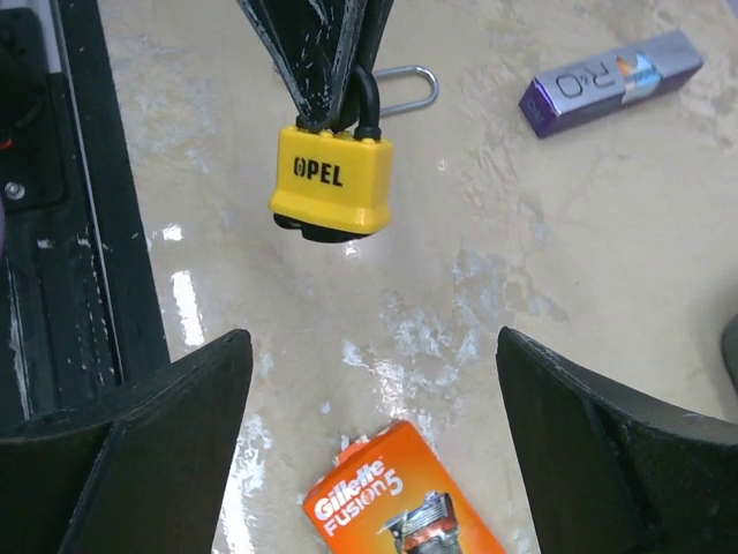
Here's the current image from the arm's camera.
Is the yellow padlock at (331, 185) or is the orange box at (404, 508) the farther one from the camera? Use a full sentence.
Ranking the yellow padlock at (331, 185) and the orange box at (404, 508) by depth, the farther comes out as the orange box.
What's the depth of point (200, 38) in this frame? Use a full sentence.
The scene depth at point (200, 38) is 439 mm.
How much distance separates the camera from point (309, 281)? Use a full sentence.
Point (309, 281) sits 389 mm from the camera.
